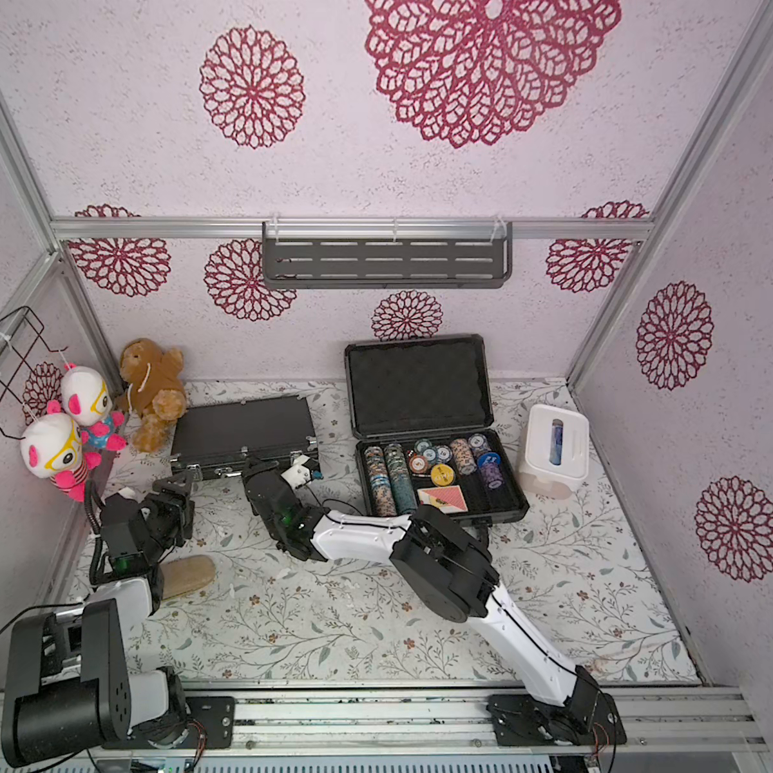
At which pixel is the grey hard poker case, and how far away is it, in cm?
(420, 415), 108.8 cm
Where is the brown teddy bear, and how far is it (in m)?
(152, 386), 1.112 m
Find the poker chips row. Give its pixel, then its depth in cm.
(393, 472), 101.9 cm
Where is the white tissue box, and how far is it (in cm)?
(556, 444), 104.7 cm
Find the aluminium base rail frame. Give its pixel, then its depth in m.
(212, 712), 0.765 m
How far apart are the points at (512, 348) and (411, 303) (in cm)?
30.2
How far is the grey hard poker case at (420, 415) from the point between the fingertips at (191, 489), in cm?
52.3
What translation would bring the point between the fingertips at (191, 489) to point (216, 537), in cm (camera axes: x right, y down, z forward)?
3.3, 10.5, 6.3
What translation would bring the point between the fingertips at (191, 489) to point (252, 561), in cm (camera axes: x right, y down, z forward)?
11.1, 14.5, 3.2
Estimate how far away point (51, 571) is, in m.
0.976
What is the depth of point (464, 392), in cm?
109.9
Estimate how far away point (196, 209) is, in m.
0.933
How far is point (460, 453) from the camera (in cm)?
104.6
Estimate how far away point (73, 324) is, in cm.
108.9
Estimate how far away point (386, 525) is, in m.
0.649
